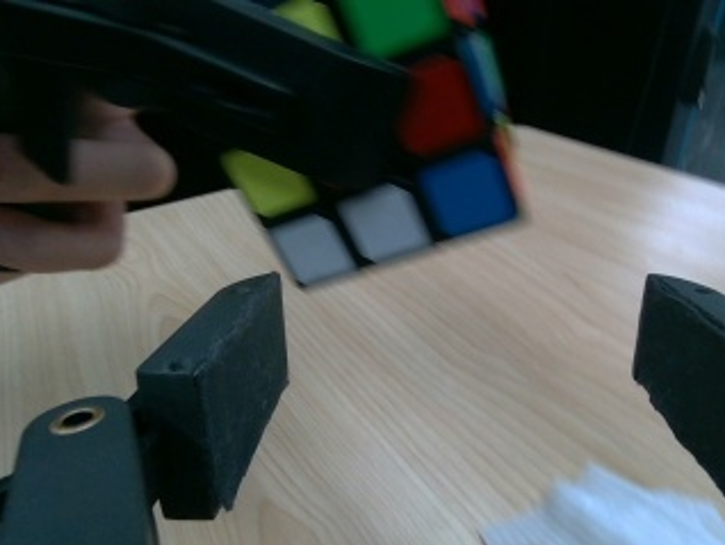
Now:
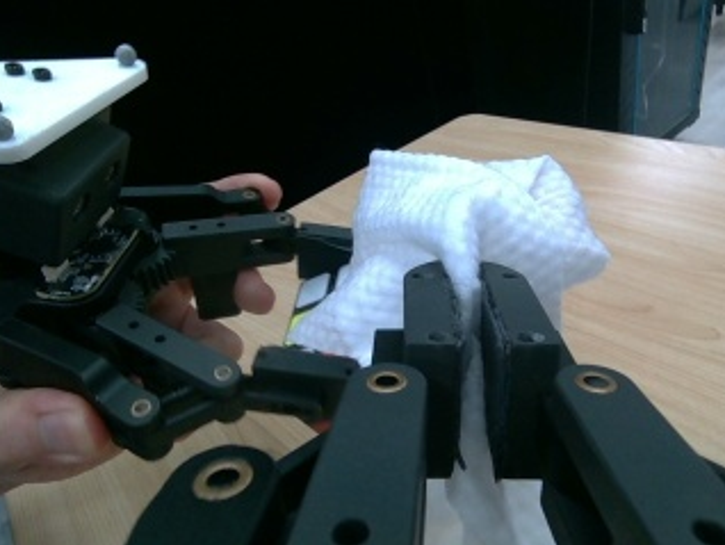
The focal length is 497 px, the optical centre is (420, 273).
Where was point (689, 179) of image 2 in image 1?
out of view
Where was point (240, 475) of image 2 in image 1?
on the gripper
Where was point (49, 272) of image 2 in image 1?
out of view
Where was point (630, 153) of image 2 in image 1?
[689, 192]
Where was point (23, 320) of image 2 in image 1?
out of view
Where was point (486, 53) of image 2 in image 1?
[537, 91]
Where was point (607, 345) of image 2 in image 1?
hidden
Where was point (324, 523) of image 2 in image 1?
on the gripper
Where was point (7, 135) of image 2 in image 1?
out of view
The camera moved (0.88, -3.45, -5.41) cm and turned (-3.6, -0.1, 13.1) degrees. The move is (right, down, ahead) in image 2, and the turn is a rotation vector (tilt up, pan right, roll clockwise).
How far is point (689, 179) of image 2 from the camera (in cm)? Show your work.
In image 1: out of view, so can't triangulate
Depth by eye ≈ 43.6 cm
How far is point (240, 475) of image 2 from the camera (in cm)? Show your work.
In image 1: it moves with the camera, so can't triangulate
Depth by eye ≈ 5.4 cm
